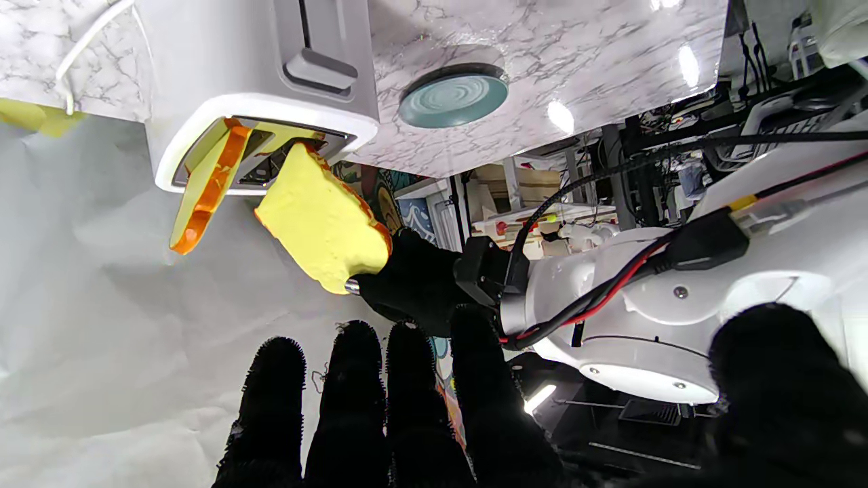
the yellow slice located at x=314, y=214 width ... 0.12 m.
